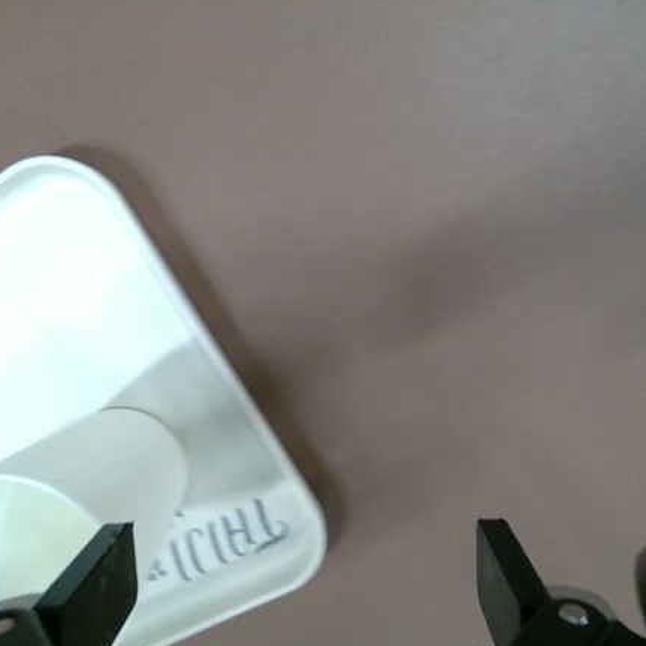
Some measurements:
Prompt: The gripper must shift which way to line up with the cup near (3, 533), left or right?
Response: left

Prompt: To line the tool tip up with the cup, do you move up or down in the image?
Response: down

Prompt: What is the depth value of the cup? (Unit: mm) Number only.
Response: 223

